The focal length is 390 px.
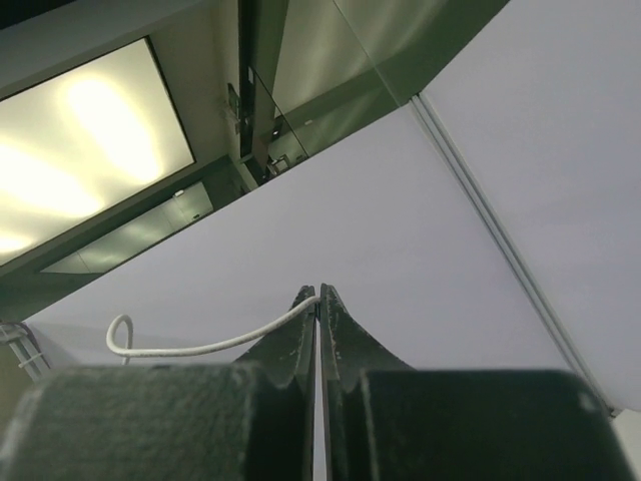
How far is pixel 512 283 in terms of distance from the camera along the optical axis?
3.283 feet

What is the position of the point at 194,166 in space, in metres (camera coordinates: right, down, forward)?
(-1.243, -0.773, 3.817)

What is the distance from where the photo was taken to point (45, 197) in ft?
9.233

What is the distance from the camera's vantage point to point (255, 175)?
366.3 centimetres

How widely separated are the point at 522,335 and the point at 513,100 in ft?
1.928

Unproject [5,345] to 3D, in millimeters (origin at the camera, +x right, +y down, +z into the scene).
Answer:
(-589, 185, 721)

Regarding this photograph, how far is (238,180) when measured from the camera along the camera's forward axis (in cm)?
407.0

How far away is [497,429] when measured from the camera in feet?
0.099

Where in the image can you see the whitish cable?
(201,349)

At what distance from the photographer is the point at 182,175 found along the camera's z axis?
396.2 centimetres

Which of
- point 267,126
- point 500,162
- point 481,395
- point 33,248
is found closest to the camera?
point 481,395

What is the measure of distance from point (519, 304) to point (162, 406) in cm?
110.9

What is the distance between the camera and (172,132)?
111.18 inches

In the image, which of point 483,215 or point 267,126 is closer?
point 483,215

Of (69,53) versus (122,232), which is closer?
(69,53)

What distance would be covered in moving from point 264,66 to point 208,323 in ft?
6.432

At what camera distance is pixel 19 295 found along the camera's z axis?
339.4cm

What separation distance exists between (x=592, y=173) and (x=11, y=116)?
2.385 metres
